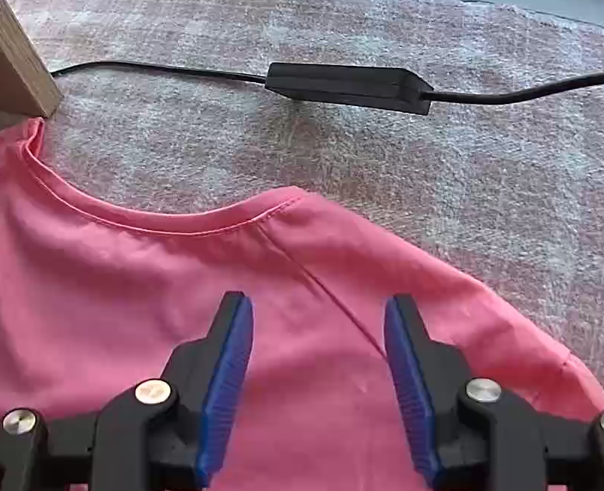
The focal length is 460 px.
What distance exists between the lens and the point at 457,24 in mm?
189

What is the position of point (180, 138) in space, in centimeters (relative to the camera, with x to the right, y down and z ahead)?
(-5.7, -4.8, 20.3)

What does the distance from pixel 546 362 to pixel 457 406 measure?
75 mm

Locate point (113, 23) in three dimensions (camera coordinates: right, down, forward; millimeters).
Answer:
(-117, -131, 239)

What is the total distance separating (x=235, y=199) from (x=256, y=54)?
0.076 m

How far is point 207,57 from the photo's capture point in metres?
0.214

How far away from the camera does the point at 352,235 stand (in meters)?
0.166

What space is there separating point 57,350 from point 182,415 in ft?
0.450

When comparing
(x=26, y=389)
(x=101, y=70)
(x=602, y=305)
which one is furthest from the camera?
(x=101, y=70)

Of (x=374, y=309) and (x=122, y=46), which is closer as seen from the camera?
(x=374, y=309)

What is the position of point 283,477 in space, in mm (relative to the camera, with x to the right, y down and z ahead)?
(-7, 85, 152)

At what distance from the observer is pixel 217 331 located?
10.4 centimetres

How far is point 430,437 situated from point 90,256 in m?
0.166

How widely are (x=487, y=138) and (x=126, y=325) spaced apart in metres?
0.168

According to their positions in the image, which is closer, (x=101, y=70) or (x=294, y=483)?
(x=294, y=483)

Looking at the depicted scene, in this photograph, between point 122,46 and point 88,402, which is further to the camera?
point 122,46

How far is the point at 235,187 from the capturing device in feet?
0.624

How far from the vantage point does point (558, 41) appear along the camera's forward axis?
0.176 m

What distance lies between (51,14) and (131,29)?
0.292 feet

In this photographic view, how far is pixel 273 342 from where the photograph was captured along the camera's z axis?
16.7 cm

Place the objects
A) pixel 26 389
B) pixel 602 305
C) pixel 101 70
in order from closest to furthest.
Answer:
pixel 602 305, pixel 26 389, pixel 101 70

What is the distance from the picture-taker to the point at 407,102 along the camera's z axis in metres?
0.148

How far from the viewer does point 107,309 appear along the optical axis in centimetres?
18.4
